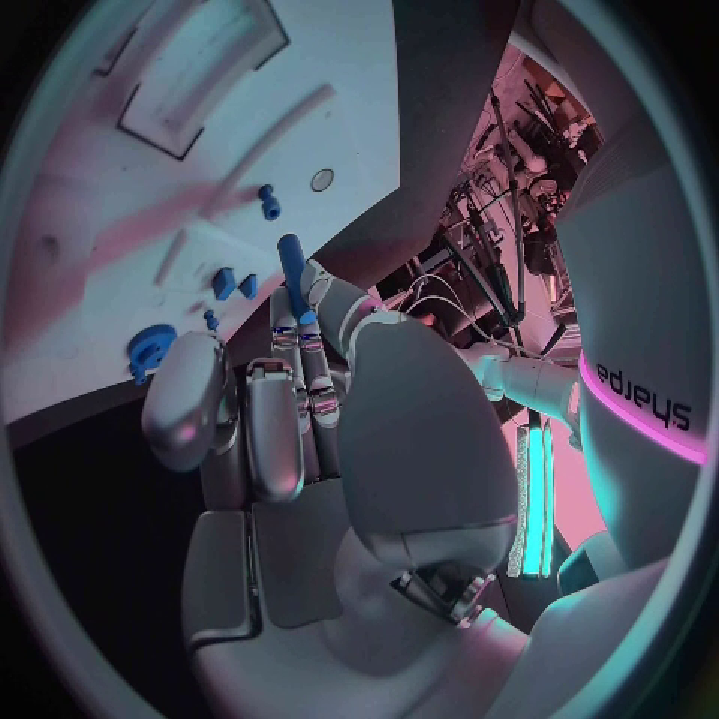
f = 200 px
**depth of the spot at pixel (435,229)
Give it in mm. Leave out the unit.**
492

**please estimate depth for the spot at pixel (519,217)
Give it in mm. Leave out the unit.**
437

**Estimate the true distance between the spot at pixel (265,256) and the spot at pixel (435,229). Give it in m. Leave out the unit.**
0.476

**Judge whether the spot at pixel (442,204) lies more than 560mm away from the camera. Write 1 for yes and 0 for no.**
0

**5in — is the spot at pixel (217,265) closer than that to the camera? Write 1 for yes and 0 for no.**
0

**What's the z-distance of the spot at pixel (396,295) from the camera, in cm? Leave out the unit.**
162.3

